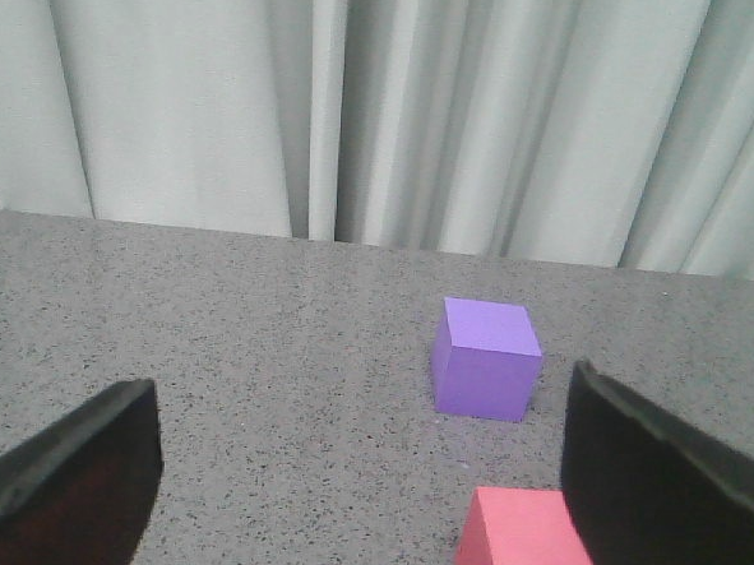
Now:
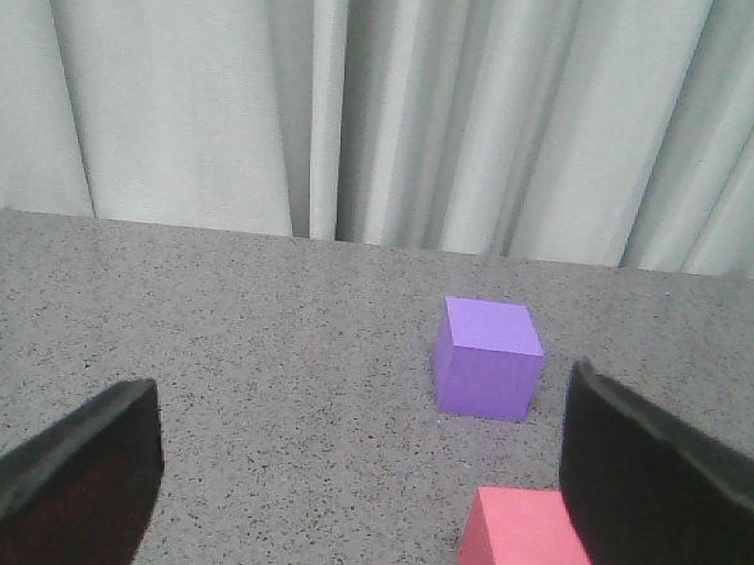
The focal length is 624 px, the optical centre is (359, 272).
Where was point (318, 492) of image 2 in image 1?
[317, 493]
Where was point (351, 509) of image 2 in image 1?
[350, 509]
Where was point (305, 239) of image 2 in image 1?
[304, 240]
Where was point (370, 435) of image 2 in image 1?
[369, 435]
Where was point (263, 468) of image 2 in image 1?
[262, 468]
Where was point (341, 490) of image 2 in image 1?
[340, 490]
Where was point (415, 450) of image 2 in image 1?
[413, 450]
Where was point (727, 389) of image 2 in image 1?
[726, 389]
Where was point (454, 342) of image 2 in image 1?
[453, 342]
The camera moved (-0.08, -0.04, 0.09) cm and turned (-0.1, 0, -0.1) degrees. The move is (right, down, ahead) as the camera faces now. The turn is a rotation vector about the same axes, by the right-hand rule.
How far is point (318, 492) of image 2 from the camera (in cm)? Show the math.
Same point in image 1: (317, 493)
Lens distortion: small
With the camera's turn undone = (317, 493) rotated by (0.1, 0, 0.1) degrees = (317, 492)
Parallax in x = 317 - 318 = -1 px, too small to triangulate
Estimated depth ≈ 37.2 cm
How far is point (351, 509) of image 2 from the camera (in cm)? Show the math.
Same point in image 1: (350, 509)
Lens distortion: small
With the camera's turn undone = (350, 509) rotated by (0.1, 0, 0.1) degrees = (350, 508)
Parallax in x = 350 - 351 = -1 px, too small to triangulate
Estimated depth ≈ 36.5 cm
